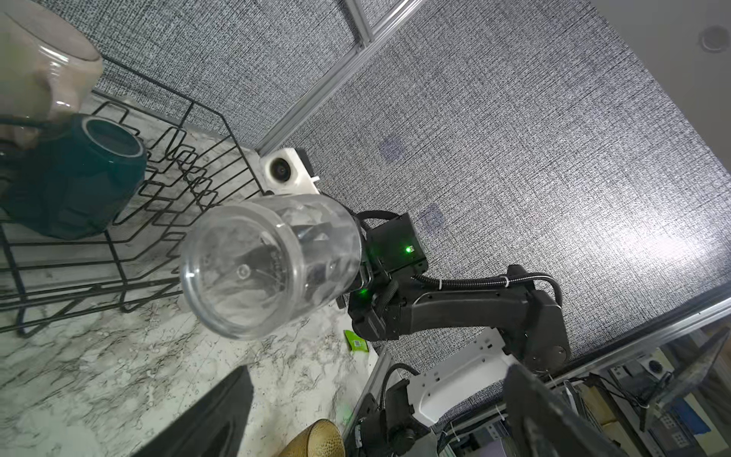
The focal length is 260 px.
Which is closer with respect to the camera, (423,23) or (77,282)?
(77,282)

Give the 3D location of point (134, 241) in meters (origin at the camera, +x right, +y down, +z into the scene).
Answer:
(-0.328, 0.011, 0.350)

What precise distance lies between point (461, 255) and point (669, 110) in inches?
21.99

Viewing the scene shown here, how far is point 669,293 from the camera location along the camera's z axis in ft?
1.96

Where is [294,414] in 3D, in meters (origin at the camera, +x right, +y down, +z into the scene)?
(-0.128, 0.276, 0.414)

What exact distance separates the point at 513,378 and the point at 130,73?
2.328 feet

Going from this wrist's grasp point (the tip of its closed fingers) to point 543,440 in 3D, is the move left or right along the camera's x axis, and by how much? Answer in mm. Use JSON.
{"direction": "right", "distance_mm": 42}

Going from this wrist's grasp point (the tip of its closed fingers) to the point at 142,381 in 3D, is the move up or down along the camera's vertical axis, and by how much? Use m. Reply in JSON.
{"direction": "down", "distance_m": 0.102}

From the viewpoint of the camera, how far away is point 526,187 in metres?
0.67

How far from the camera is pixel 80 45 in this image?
0.28 metres

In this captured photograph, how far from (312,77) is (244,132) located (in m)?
0.26

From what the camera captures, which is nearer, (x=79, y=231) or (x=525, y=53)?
(x=79, y=231)

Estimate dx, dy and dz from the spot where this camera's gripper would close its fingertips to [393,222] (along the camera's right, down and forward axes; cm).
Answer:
(2.3, -6.1, 19.4)

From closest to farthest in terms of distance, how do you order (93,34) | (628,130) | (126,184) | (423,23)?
(126,184) < (93,34) < (628,130) < (423,23)

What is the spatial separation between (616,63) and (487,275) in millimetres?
566

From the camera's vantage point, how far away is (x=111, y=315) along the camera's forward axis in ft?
0.94

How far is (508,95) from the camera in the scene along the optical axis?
671mm

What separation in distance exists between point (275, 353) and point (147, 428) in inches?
7.61

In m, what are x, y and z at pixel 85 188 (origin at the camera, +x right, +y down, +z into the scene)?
(-0.280, -0.041, 0.247)

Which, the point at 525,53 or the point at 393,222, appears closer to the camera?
the point at 393,222

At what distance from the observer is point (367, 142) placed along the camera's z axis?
0.78 m

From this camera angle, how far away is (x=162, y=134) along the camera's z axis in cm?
49.8

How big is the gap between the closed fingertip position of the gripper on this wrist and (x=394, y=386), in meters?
0.43

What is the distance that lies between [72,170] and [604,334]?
0.99 meters

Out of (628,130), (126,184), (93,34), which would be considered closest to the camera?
(126,184)

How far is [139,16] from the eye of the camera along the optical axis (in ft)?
1.39

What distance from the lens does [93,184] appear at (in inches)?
9.75
